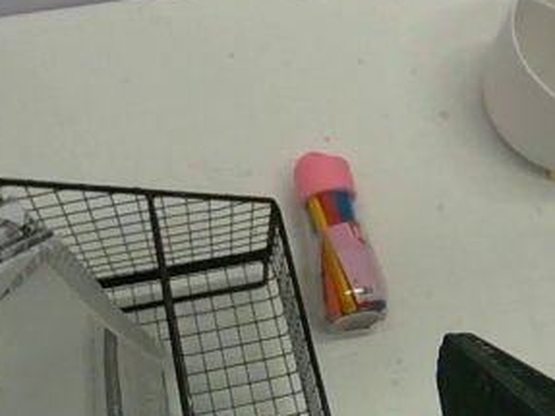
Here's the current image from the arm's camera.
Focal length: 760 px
Guess how far the spot at pixel column 49, row 318 is from the lens. A rough figure will do. Tell me briefly.
=> 30 centimeters.
Checking: how far is the spot at pixel column 95, row 387 from my camera right now? A rough figure will do. Tell me briefly.
=> Approximately 34 centimeters.
For this photo, is the spot at pixel column 395, row 132 or the spot at pixel column 204, row 380 closer to the camera? Tell me briefly.
=> Looks like the spot at pixel column 204, row 380.
What is the true 3D distance from the spot at pixel column 204, row 380 to the spot at pixel column 395, row 132? A rough figure will do. Answer in a sentence.
=> That's roughly 25 centimeters.
Tell me the distance from the camera to the spot at pixel column 306, row 252. A rough figure will do. Answer in a sentence.
=> It's roughly 55 centimeters from the lens.
How far off is the spot at pixel column 511, row 24 from whoever took this picture? A rough figure will do. Answer in a sentence.
=> That's 53 centimeters.
how far away is the spot at pixel column 544, row 358 from the camera in this shot
A rough figure will do. Tell me briefly.
=> Estimated at 53 centimeters.
